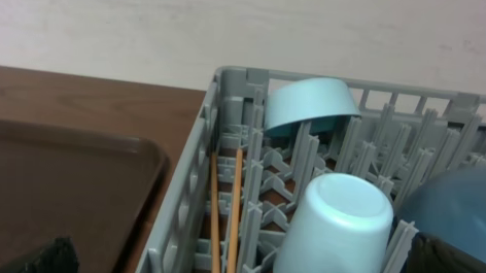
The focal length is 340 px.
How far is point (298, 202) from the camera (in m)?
0.353
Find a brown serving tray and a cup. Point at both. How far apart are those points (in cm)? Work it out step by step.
Brown serving tray: pixel (19, 183), depth ≈ 35.8 cm
Cup: pixel (333, 247), depth ≈ 20.5 cm
Offset in the image plane ≈ 29.4 cm
Depth offset = 35.8 - 20.5 = 15.3 cm
Distance = √(offset in the image plane² + depth offset²) = √(29.4² + 15.3²) = 33.1 cm
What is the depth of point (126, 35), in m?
0.592
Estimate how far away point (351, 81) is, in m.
0.440
